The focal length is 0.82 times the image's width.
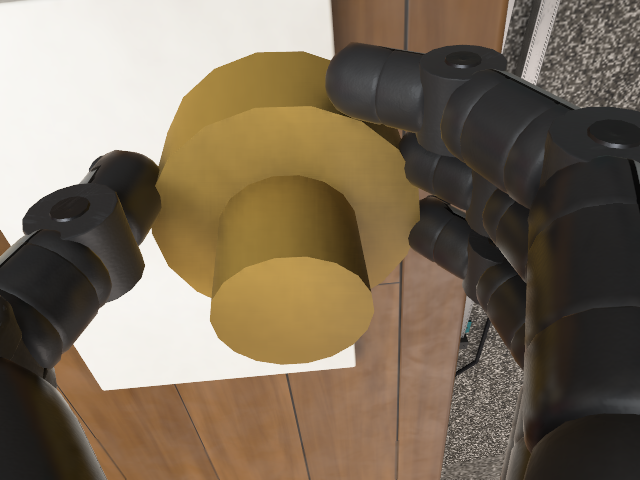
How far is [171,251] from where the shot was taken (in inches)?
5.52

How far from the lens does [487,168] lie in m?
0.089

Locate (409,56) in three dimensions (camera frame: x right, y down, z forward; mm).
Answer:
(17, -36, 103)

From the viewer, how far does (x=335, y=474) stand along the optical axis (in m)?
0.782

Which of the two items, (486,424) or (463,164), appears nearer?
(463,164)

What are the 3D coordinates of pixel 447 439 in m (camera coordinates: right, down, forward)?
(0.592, 0.927, 2.458)

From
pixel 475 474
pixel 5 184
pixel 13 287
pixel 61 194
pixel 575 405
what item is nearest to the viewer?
pixel 575 405

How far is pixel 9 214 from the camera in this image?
41.7cm

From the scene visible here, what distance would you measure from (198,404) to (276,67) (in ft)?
1.910

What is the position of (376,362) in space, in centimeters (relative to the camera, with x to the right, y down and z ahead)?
(6.5, 14.0, 60.4)

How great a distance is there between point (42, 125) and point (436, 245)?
33.2 cm

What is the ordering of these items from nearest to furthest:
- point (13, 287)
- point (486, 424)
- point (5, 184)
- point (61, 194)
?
point (13, 287) → point (61, 194) → point (5, 184) → point (486, 424)

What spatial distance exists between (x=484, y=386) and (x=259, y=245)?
226.7cm

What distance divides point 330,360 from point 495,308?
459 millimetres

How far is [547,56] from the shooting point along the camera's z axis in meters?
1.263

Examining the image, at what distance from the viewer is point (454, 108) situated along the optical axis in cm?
9.3

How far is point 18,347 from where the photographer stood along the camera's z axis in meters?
0.090

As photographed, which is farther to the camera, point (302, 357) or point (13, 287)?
point (302, 357)

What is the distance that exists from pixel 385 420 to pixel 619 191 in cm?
67.2

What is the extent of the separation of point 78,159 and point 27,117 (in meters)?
0.042

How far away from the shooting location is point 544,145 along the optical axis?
0.079 metres

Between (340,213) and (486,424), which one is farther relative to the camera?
(486,424)

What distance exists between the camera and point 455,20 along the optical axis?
0.355 meters
